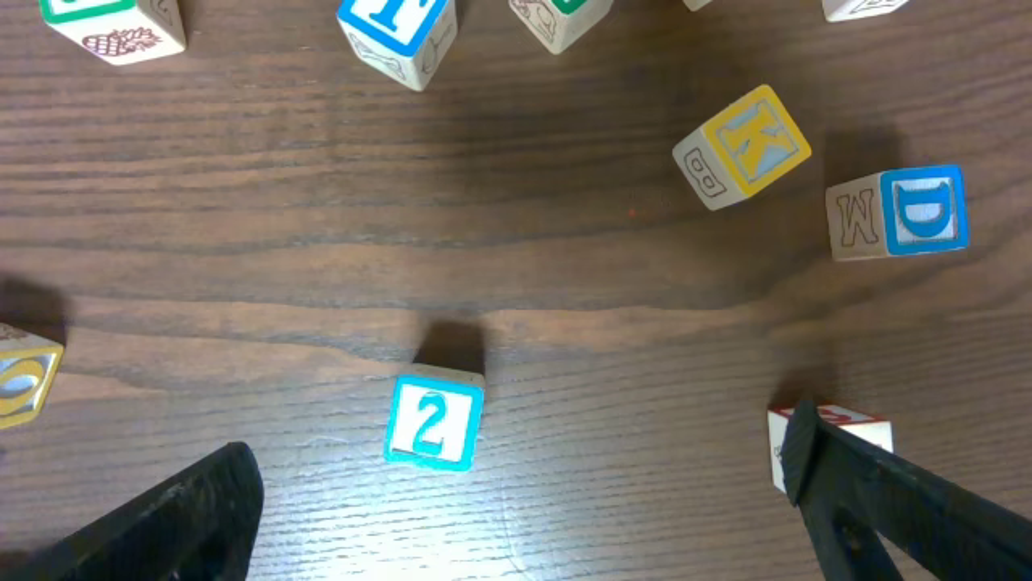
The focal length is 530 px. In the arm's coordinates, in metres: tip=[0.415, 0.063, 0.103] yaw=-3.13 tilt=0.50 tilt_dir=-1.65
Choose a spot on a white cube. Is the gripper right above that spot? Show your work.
White cube: pixel (126, 31)
Where the gripper would land: (497, 397)
Offset right in the image ≈ -0.130 m
Offset up in the image ≈ 0.129 m
Image right, in the arm's axes = (cos(yaw), sin(yaw)) = (cos(-3.13), sin(-3.13)) = (-1.000, -0.012)
Image up, in the arm's axes = (-sin(yaw), cos(yaw)) = (0.012, -1.000)
Move = offset right · image right + offset up · image up = -0.130 · (-1.000, -0.012) + 0.129 · (0.012, -1.000) = (0.132, -0.127) m
Target = tip + move = (0.415, 0.063) + (0.132, -0.127) = (0.547, -0.064) m
Distance to move = √(0.132² + (-0.127)²) = 0.183 m
Lined up (within 0.02 m)? 0.183 ≥ 0.02, so no
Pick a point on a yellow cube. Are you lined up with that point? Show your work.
Yellow cube: pixel (29, 354)
Where the gripper would land: (497, 397)
Offset right in the image ≈ -0.165 m
Offset up in the image ≈ 0.017 m
Image right, in the arm's axes = (cos(yaw), sin(yaw)) = (cos(-3.13), sin(-3.13)) = (-1.000, -0.012)
Image up, in the arm's axes = (-sin(yaw), cos(yaw)) = (0.012, -1.000)
Move = offset right · image right + offset up · image up = -0.165 · (-1.000, -0.012) + 0.017 · (0.012, -1.000) = (0.165, -0.015) m
Target = tip + move = (0.415, 0.063) + (0.165, -0.015) = (0.580, 0.048) m
Distance to move = √(0.165² + (-0.015)²) = 0.166 m
Lined up (within 0.02 m)? 0.166 ≥ 0.02, so no
